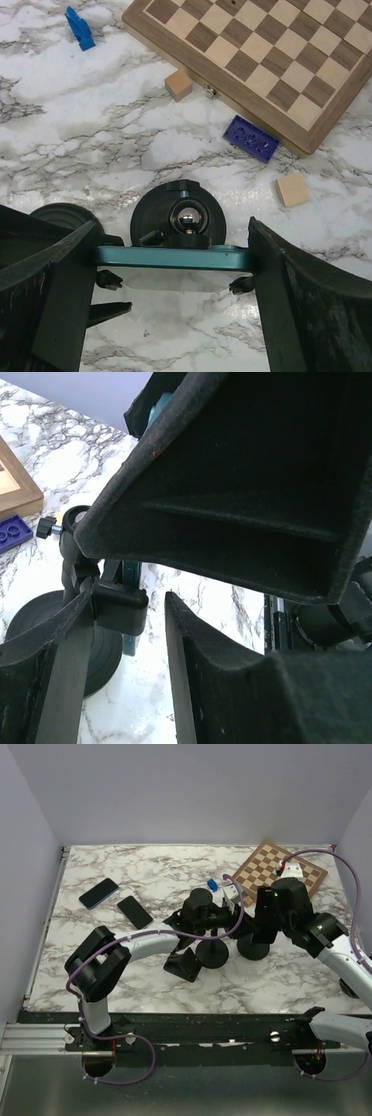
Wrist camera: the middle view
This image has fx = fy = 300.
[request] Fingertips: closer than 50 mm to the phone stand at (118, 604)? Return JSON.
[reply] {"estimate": true}
